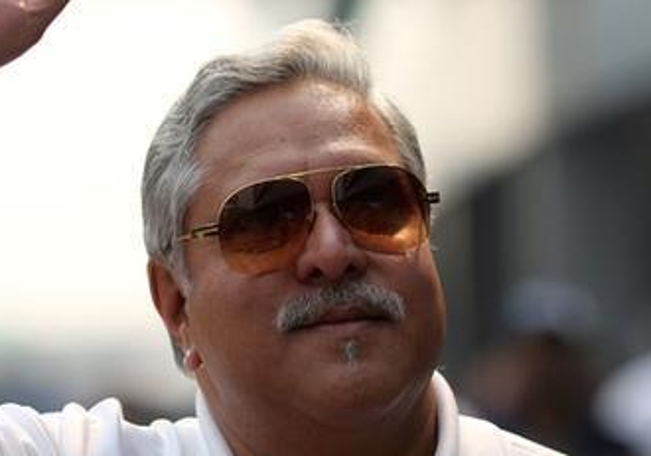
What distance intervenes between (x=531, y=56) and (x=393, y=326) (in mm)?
19677

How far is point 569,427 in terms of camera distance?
8.02 metres

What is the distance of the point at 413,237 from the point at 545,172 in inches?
808

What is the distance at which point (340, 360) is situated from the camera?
311cm

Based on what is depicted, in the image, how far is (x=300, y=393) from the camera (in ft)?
10.3

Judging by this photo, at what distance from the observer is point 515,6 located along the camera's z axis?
917 inches

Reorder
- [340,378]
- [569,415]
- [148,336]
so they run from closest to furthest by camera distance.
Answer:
[340,378] → [569,415] → [148,336]

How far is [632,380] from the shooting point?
10.7 m

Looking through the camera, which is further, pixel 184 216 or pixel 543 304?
pixel 543 304

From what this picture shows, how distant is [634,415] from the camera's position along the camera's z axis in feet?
32.6

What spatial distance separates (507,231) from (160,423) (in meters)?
24.9

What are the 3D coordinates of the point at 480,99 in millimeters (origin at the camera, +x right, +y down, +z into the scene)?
(1656, -1371, 26797)

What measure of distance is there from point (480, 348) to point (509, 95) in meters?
6.01

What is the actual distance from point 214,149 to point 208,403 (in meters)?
0.35

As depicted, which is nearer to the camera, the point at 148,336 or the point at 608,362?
the point at 608,362

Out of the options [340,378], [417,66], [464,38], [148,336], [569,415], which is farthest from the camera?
[148,336]

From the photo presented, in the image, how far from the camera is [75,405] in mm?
3371

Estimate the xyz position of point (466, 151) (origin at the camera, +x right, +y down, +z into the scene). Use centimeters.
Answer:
(165, -90, 2938)

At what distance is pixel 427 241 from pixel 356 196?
0.13 metres

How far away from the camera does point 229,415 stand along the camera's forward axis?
3268 millimetres

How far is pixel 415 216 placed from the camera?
3.23 meters

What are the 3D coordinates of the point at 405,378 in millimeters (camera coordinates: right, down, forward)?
(100, 188, 3136)

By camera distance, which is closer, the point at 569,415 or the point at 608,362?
the point at 569,415
